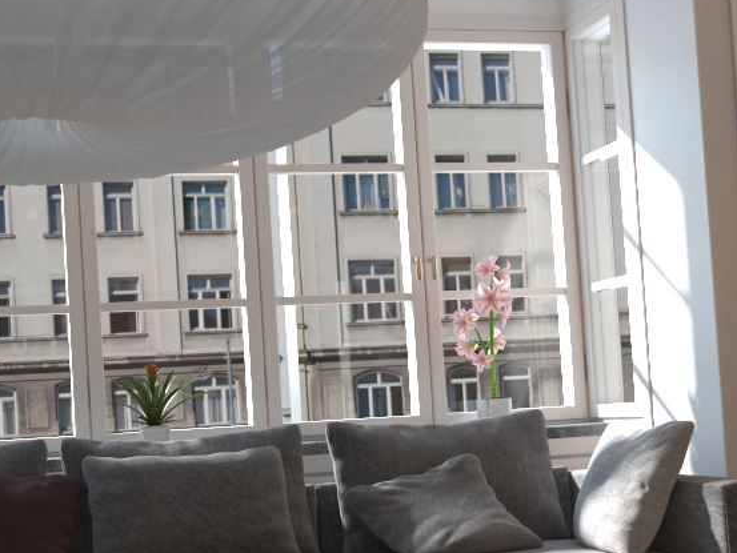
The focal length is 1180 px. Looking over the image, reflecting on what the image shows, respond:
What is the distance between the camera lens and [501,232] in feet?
179

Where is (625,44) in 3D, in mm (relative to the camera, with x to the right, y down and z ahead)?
(983, -885, 4688)

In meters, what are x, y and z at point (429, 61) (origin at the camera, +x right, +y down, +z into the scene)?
(2.79, -9.89, 55.91)

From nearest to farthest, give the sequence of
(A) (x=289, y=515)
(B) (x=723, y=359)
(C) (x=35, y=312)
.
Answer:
1. (A) (x=289, y=515)
2. (B) (x=723, y=359)
3. (C) (x=35, y=312)

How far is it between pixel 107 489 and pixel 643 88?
2.49 meters

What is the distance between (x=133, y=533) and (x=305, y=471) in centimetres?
90

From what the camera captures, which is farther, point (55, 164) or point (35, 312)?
point (35, 312)

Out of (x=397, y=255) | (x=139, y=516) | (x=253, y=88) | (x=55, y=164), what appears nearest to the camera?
(x=253, y=88)

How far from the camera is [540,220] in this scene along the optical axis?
54.5 metres

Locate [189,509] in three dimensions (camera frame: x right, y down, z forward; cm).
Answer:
(-56, 73, 363)

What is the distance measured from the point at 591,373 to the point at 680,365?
67cm

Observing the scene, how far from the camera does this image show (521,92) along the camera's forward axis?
55225 millimetres

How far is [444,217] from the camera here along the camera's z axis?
181 ft

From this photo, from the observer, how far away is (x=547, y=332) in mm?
53719

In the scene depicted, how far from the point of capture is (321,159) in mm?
56094

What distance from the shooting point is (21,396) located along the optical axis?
57.6m

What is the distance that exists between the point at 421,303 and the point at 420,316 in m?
0.06

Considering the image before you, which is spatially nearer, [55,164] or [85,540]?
[55,164]

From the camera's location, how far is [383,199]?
55601 mm

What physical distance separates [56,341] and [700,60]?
5642 centimetres

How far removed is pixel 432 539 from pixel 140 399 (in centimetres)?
131

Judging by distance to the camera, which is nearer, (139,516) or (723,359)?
(139,516)

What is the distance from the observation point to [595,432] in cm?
465
